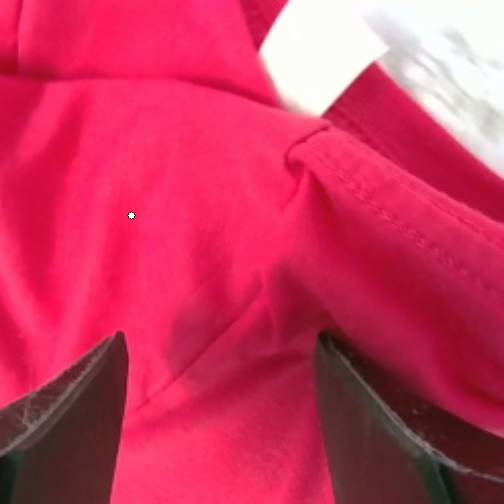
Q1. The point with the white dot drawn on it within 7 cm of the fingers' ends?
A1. Yes

